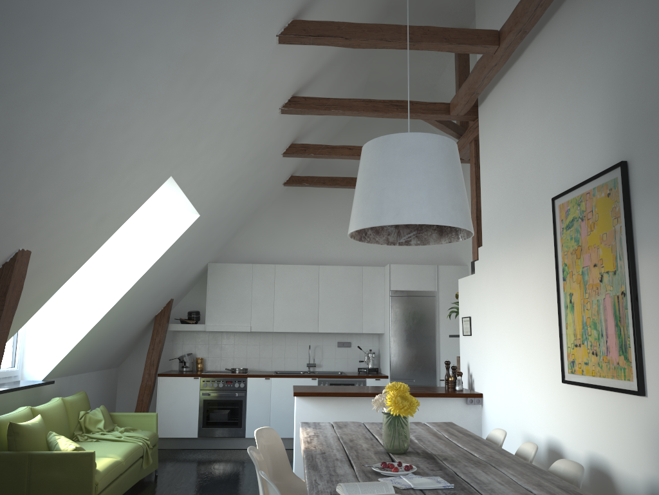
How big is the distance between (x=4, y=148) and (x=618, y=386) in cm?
317

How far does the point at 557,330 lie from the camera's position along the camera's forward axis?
3.69m

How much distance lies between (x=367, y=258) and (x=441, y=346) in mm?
1686

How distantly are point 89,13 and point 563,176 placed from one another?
2.86 meters

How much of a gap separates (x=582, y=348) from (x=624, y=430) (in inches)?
20.6

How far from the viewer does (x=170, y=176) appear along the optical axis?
433 cm

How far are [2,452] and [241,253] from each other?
466 centimetres

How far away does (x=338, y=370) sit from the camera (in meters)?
8.03

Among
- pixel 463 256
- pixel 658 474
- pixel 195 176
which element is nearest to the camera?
pixel 658 474

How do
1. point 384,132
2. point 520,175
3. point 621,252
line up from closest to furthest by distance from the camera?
point 621,252
point 520,175
point 384,132

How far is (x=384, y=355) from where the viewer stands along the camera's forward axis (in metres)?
7.69

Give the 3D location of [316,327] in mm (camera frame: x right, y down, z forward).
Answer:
(-177, 1066, 7654)

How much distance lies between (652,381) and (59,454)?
142 inches

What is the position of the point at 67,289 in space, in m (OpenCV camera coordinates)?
(-2.55, 0.40, 5.55)

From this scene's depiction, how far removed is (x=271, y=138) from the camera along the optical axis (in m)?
5.84

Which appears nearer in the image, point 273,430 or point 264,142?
point 273,430

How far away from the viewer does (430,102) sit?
214 inches

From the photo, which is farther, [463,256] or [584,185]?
[463,256]

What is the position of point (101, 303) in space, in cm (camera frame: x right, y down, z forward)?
(-222, 55, 555)

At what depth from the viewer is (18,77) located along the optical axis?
2261 millimetres

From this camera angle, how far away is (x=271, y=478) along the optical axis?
3.64m

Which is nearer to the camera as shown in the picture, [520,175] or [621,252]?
[621,252]

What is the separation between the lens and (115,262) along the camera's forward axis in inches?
221
